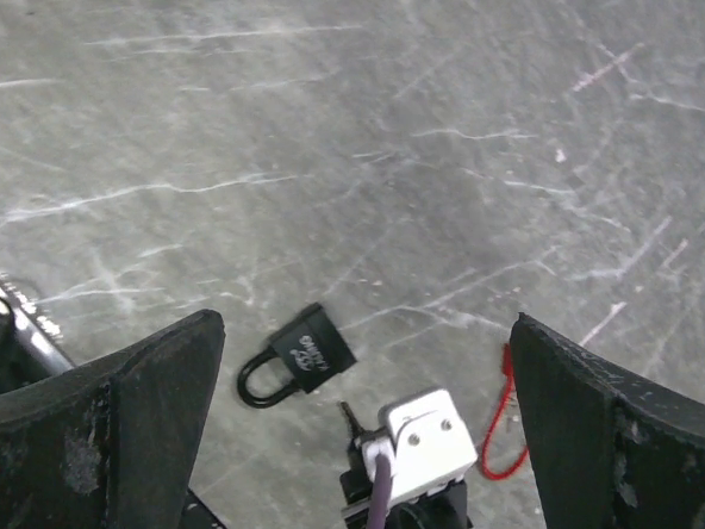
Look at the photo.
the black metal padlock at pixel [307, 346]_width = 5 centimetres.
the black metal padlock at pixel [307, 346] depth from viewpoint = 39 centimetres.
